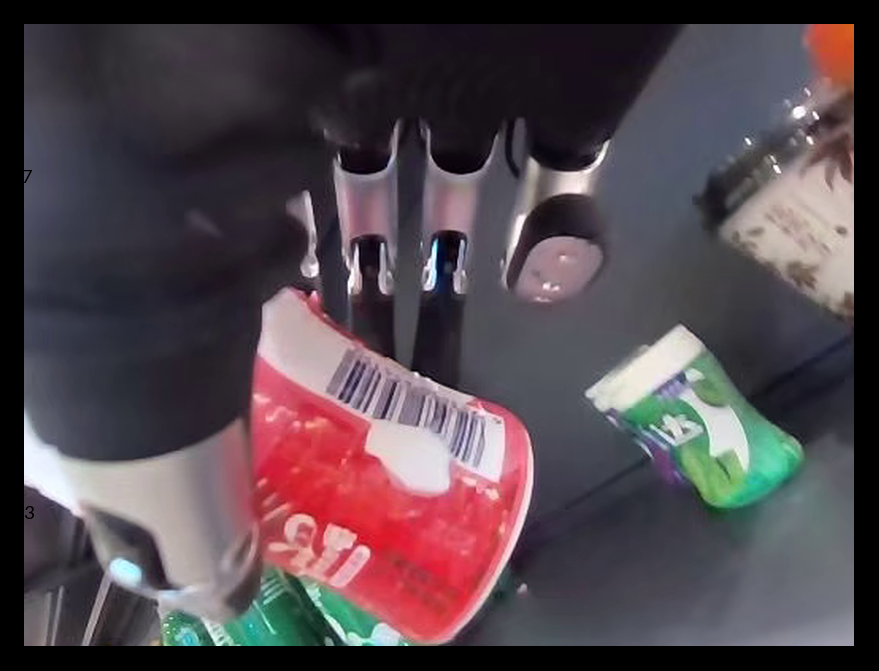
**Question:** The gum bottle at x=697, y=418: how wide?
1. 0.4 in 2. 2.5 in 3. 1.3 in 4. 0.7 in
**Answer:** 2

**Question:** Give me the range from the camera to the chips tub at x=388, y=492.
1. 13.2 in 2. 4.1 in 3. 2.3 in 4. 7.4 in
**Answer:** 2

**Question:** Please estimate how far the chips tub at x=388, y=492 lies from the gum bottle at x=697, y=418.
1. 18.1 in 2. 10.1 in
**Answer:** 2

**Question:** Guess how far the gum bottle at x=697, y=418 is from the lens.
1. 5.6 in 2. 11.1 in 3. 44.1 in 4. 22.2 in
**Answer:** 2

